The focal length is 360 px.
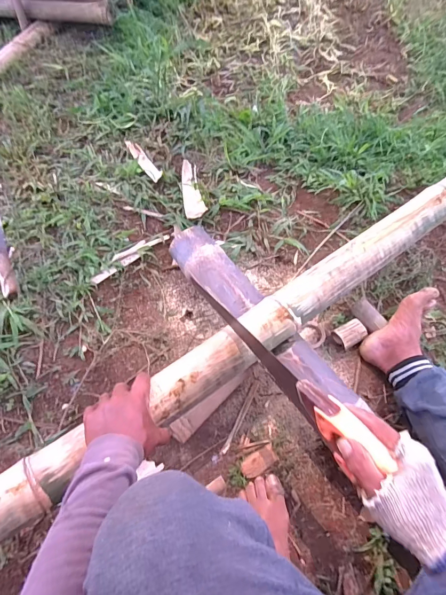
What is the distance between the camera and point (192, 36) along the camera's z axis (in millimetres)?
1715

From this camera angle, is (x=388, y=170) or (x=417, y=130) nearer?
(x=388, y=170)

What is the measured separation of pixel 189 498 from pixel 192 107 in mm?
1269

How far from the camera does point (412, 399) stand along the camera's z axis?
0.680 m

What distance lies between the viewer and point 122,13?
159.9 cm

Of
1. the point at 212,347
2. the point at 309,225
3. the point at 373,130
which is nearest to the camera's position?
the point at 212,347

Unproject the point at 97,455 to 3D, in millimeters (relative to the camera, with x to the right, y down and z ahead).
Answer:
(-155, 195, 446)

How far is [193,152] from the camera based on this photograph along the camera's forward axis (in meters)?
1.155

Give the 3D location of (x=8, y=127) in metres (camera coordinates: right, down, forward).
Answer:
(-0.743, -0.590, 1.250)

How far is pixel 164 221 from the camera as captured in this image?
103.2 centimetres

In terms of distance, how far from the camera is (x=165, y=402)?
21.72 inches

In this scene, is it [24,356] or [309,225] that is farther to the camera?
[309,225]

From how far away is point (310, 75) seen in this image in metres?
1.530

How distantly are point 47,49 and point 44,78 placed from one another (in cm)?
23.3

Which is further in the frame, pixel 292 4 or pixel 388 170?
pixel 292 4

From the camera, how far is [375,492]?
0.355 metres

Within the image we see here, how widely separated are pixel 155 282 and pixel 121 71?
1061mm

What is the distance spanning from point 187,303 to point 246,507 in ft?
1.922

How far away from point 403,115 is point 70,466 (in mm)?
1507

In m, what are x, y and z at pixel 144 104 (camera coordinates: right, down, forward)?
(-0.279, -0.688, 1.288)

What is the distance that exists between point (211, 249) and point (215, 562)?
0.579 meters

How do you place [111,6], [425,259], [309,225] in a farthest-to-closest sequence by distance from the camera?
1. [111,6]
2. [309,225]
3. [425,259]

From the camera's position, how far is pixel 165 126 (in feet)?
4.092
